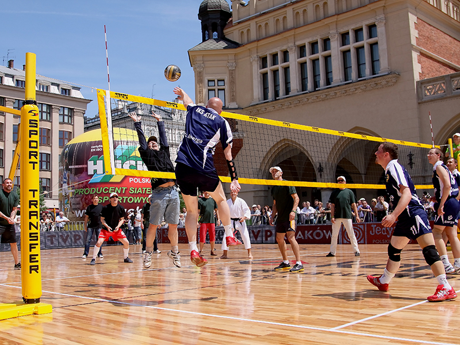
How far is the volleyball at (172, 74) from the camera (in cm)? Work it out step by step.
Opposite edges: (172, 64), (172, 81)
Real span: about 26.5 cm
Apparent span = 81 - 64 = 17 px
Focal length: about 450 px
Distance = focal length * real span / apparent span = 450 * 26.5 / 17 = 701.5 cm
